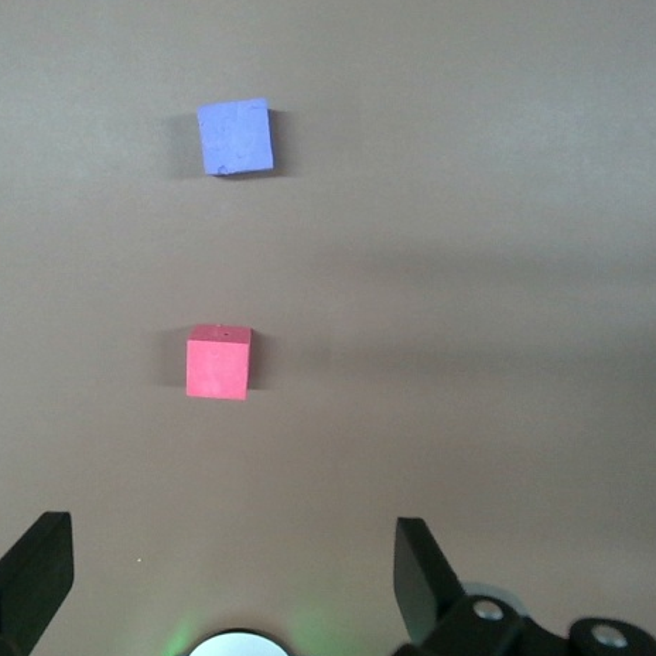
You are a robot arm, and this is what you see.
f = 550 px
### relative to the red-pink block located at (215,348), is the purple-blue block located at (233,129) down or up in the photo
up

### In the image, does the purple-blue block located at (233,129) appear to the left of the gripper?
yes

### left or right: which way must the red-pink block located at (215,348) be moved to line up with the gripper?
right

